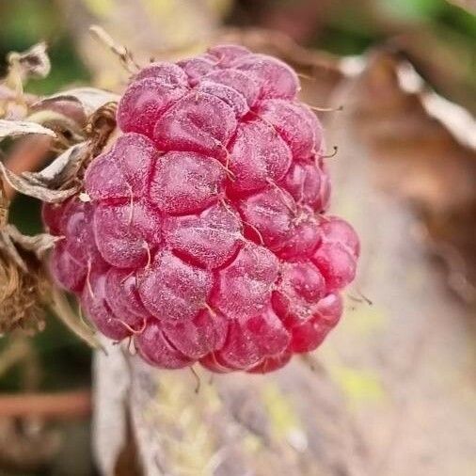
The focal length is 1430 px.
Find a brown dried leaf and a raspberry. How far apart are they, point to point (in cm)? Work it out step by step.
Brown dried leaf: pixel (81, 98), depth ≈ 8.4 cm
Raspberry: pixel (210, 220), depth ≈ 7.9 cm
Difference in the image plane ≈ 1.1 cm
Depth difference = 8.4 - 7.9 = 0.5 cm
Distance = sqrt(difference in the image plane^2 + depth difference^2) = sqrt(1.1^2 + 0.5^2) = 1.2 cm
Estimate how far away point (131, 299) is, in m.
0.08
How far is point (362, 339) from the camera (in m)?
0.11
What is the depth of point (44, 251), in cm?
8.3
